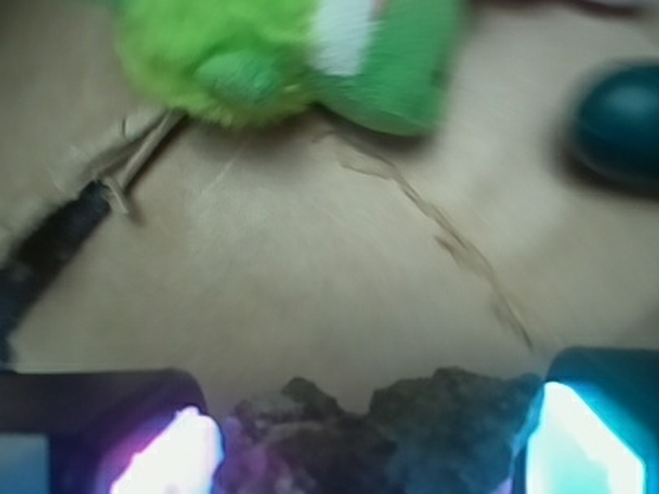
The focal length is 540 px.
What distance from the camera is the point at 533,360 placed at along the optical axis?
0.117 metres

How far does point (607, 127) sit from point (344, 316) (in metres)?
0.068

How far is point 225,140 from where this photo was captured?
123 millimetres

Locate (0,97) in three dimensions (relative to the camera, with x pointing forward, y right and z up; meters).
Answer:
(0.131, -0.083, 0.037)

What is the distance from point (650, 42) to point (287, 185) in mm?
88

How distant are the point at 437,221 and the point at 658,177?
0.046m

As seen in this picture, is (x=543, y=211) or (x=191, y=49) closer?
(x=191, y=49)

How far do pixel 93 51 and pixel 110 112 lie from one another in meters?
0.017

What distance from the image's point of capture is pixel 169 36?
0.086 m

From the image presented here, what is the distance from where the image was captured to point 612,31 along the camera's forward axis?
11.3cm

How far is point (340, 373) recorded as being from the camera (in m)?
0.123

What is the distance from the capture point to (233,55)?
3.40 inches

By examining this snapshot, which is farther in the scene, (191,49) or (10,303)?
(10,303)

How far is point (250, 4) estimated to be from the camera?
84 millimetres

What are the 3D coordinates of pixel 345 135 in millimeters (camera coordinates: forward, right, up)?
(120, 4, 25)

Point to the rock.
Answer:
(369,475)

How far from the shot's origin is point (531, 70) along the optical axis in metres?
0.115
